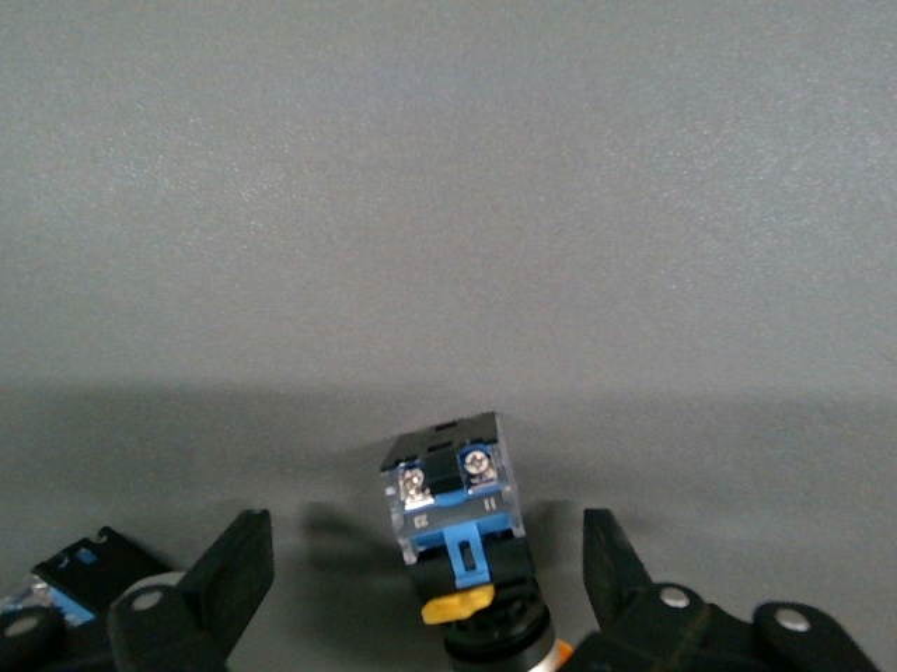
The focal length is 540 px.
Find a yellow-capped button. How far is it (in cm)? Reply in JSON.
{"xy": [459, 605], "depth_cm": 12.9}
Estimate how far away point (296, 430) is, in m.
0.163
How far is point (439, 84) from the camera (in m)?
0.154
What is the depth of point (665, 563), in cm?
16.3
